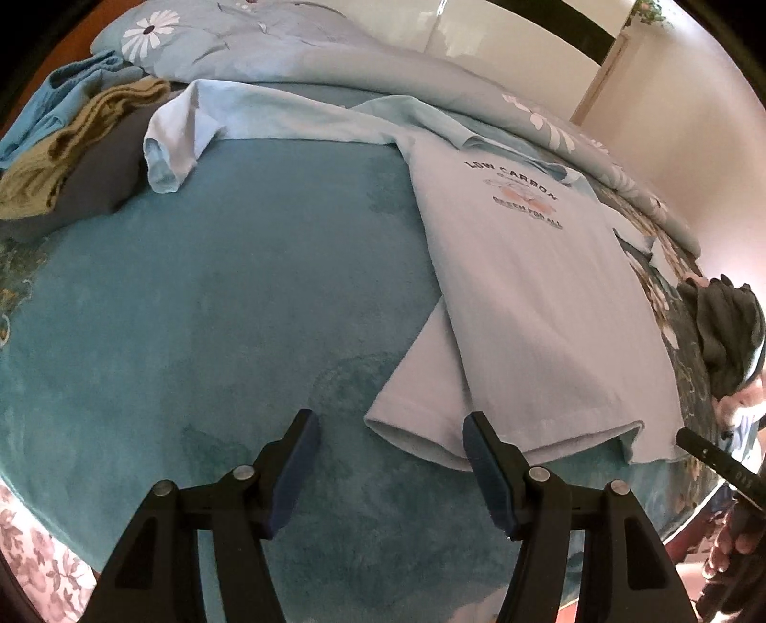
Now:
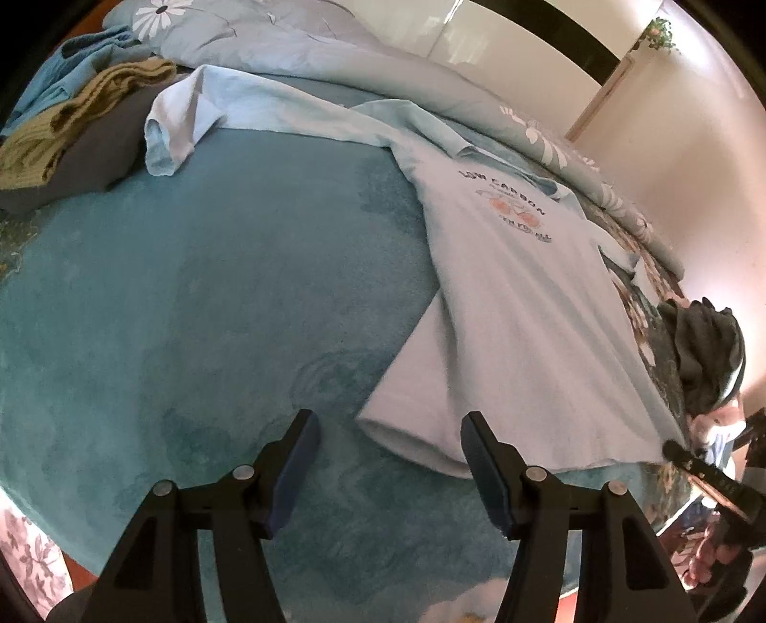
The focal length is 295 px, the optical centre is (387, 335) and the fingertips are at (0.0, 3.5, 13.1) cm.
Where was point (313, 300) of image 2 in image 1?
[326, 307]
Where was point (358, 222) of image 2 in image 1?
[368, 224]
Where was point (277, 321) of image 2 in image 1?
[290, 332]
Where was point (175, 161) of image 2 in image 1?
[178, 177]
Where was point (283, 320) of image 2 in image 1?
[296, 330]
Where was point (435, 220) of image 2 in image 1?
[444, 215]
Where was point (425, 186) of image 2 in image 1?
[433, 180]
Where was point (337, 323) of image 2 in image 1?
[352, 329]
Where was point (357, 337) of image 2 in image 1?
[373, 342]
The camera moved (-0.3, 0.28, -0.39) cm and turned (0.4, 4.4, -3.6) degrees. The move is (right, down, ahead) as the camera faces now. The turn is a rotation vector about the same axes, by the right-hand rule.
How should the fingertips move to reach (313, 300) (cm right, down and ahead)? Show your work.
Same point in image 1: (326, 307)
Lens distortion: small
Without the rotation = (326, 307) rotated by (-0.4, -4.4, 3.6) degrees = (304, 304)
Disparity in x = 304 − 313 = -9 px, too small to triangulate
Depth by eye ≈ 15.4 cm
Right of the camera ≈ -4.0 cm
Down from the camera ≈ -1.9 cm
From the fingertips = (right, down, depth) − fingertips = (-4.0, -1.9, 15.4) − (0.0, 3.5, 13.1) = (-4.0, -5.4, 2.3) cm
Between the fingers? no
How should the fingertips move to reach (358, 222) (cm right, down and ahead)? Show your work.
Same point in image 1: (368, 224)
Lens distortion: small
Without the rotation = (368, 224) rotated by (-0.4, -4.4, 3.6) degrees = (352, 224)
Disparity in x = 352 − 358 = -6 px, too small to triangulate
Depth by eye ≈ 19.8 cm
Right of the camera ≈ -2.0 cm
Down from the camera ≈ -8.0 cm
From the fingertips = (right, down, depth) − fingertips = (-2.0, -8.0, 19.8) − (0.0, 3.5, 13.1) = (-2.0, -11.5, 6.7) cm
Between the fingers? no
